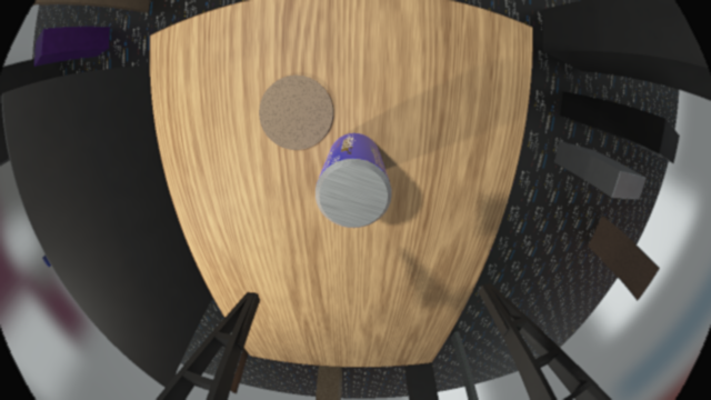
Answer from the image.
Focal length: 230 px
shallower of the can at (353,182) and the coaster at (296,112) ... The can
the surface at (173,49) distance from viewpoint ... 0.222 meters
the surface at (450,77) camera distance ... 0.254 meters
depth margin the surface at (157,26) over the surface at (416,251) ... 0.397 meters
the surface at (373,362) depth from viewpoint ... 0.580 meters
